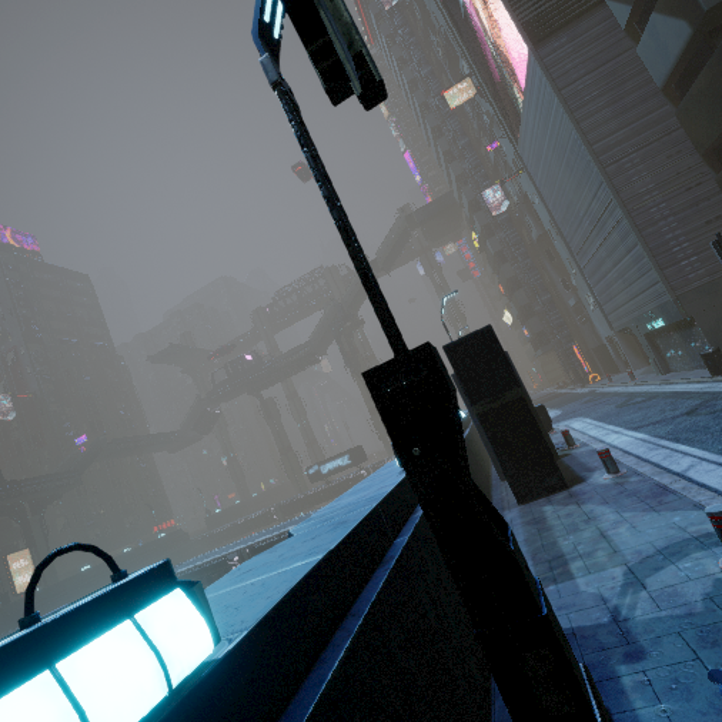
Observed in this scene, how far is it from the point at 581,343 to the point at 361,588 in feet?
147

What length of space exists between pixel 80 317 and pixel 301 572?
86.1m

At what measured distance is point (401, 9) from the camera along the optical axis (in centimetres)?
5015

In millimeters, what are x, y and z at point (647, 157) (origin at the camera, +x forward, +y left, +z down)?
(18883, -11078, -7863)

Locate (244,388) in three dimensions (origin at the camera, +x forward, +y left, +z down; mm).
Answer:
(66650, 17403, 4269)

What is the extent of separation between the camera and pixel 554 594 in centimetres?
555

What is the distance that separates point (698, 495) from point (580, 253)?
2256cm

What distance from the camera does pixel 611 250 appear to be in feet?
72.4

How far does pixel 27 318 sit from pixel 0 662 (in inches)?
3060

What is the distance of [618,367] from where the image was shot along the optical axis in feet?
116

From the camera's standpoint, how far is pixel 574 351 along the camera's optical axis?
3863 cm

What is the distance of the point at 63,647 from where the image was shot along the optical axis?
117 cm

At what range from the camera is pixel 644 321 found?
2218cm

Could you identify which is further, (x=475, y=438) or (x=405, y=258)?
(x=405, y=258)

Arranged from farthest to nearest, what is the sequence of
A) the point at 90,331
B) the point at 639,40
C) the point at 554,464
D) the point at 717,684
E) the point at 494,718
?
the point at 90,331 > the point at 639,40 > the point at 554,464 > the point at 494,718 > the point at 717,684

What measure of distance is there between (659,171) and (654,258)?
11.2ft

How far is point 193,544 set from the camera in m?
58.8

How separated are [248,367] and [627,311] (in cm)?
5030

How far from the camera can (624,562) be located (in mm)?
5660

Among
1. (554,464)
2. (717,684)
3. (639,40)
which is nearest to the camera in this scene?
(717,684)

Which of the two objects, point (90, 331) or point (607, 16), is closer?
point (607, 16)

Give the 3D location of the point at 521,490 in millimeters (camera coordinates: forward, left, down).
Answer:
(10071, -3473, 2846)
